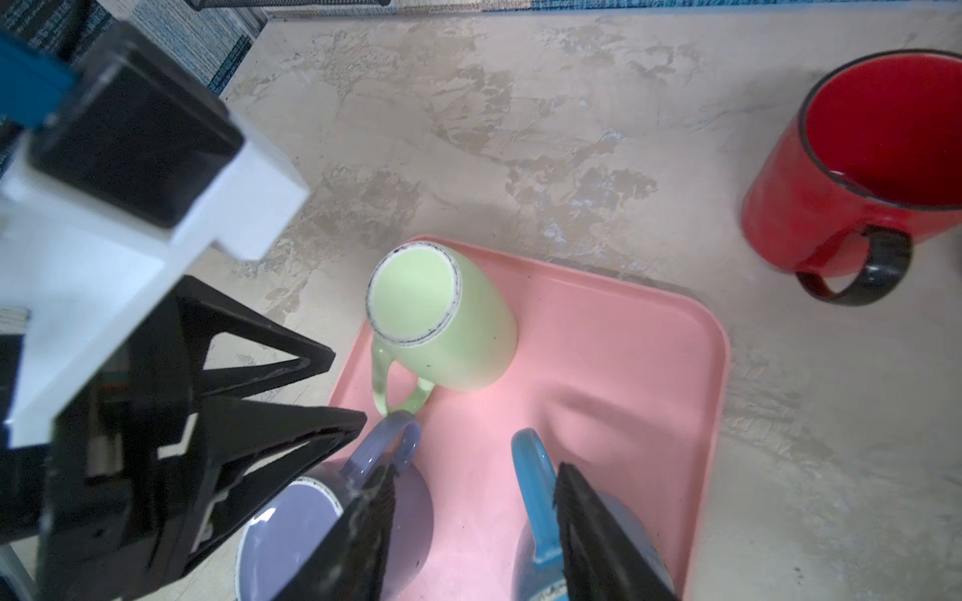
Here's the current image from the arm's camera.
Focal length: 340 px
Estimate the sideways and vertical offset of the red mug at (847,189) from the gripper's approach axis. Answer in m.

0.178 metres to the right / 0.058 metres up

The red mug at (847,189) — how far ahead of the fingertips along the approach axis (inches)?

4.0 inches

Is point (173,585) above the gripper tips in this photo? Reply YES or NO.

NO

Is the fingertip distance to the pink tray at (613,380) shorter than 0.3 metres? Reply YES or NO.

YES

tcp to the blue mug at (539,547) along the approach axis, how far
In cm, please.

2.2 centimetres

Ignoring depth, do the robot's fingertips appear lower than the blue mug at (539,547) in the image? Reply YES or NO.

NO

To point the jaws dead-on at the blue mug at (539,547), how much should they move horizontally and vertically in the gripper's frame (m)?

0.029 metres to the right / 0.068 metres down

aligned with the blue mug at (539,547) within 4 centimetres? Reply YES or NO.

NO

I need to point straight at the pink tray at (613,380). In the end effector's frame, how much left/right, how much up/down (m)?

0.099 metres to the right / 0.069 metres down

